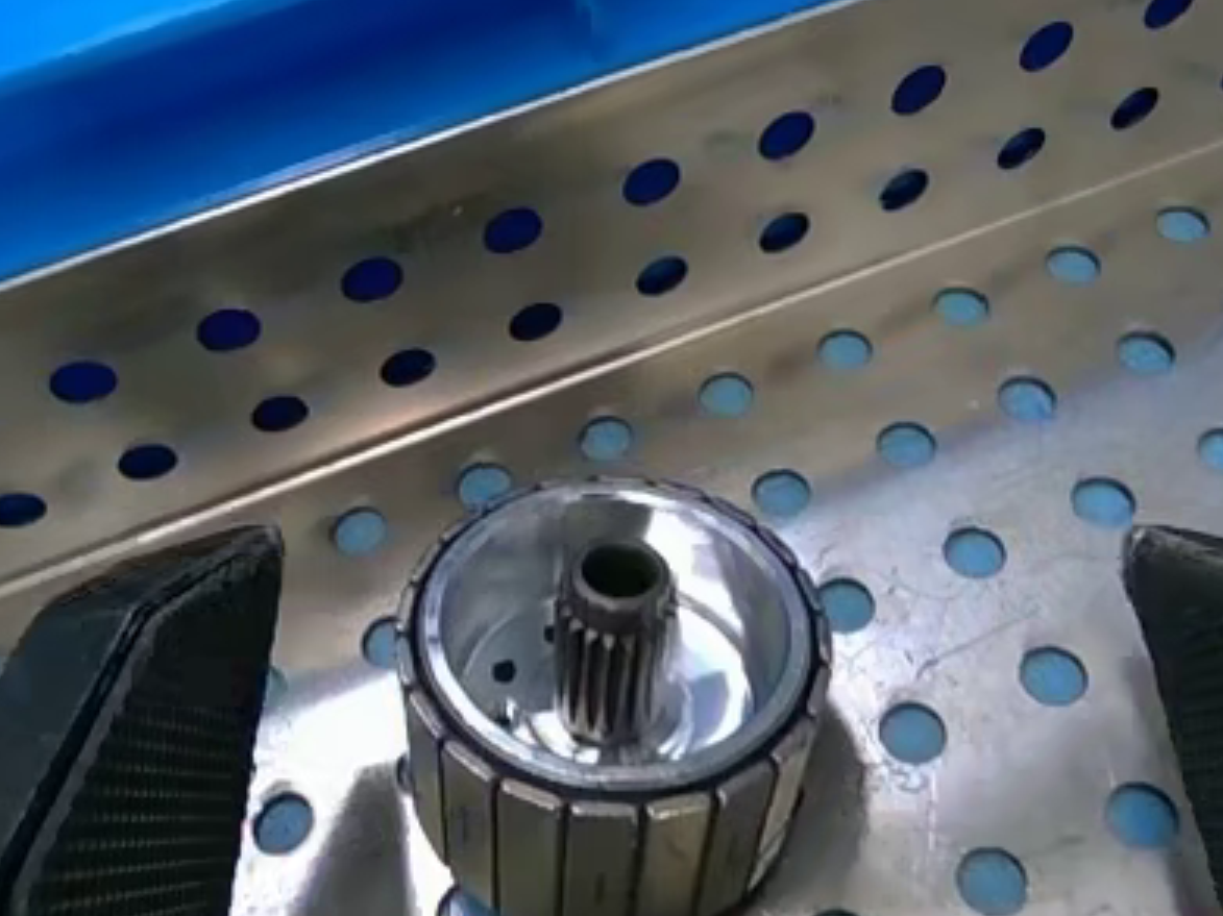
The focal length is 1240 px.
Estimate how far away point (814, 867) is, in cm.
10.8
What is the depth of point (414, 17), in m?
0.108
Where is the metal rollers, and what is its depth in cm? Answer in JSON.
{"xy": [605, 711], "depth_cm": 9.4}
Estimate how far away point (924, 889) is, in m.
0.106
